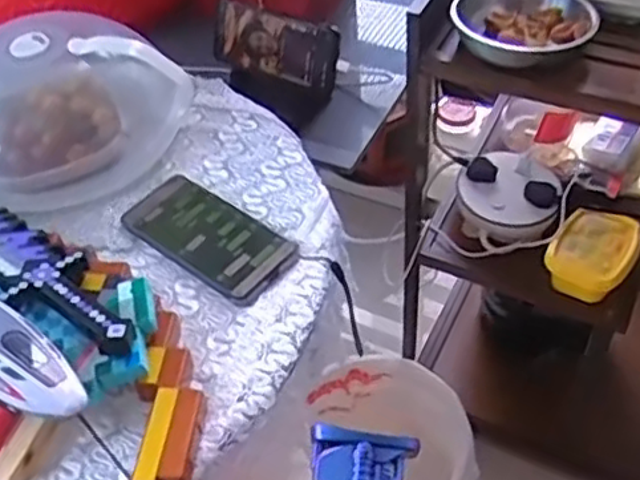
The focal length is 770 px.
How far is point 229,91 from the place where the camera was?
0.760 m

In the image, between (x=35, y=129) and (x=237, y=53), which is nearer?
(x=35, y=129)

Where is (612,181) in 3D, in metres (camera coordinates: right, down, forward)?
(0.329, -0.066, 0.861)

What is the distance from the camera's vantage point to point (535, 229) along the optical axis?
2.666 ft

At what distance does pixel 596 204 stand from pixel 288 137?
356mm

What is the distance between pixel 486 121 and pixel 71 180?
736mm

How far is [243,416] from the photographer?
1.777 ft

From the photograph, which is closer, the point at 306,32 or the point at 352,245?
the point at 306,32

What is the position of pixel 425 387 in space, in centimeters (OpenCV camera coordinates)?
(13.3, 18.5, 97.1)

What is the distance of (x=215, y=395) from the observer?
551 mm

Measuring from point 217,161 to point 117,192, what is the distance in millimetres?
93

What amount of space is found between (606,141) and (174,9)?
0.527 metres

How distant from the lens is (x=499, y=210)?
0.827 metres

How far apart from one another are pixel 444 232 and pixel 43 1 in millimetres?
516

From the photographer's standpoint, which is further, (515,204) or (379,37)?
(379,37)

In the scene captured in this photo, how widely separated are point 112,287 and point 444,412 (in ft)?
1.686

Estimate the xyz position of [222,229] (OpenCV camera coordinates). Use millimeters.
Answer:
(-82, -9, 643)

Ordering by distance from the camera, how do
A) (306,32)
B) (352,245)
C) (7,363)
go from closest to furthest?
(7,363) → (306,32) → (352,245)

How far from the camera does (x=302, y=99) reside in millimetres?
818

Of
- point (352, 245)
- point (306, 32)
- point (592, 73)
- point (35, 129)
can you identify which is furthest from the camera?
point (352, 245)

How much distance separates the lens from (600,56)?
638mm

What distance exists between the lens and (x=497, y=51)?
2.029 feet

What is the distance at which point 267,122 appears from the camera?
0.727 metres
